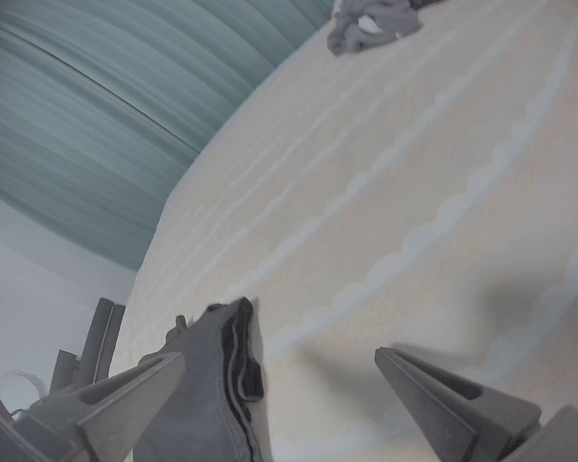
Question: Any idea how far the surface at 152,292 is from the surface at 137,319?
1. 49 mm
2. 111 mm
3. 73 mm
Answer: 2

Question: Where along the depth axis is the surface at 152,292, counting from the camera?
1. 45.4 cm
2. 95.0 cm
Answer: 1

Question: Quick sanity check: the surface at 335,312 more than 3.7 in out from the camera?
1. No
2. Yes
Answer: 2

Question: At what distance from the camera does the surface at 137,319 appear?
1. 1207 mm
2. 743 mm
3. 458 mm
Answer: 3

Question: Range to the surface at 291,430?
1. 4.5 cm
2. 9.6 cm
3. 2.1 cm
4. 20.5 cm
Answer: 2

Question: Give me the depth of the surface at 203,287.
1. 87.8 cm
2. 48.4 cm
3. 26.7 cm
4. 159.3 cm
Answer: 3

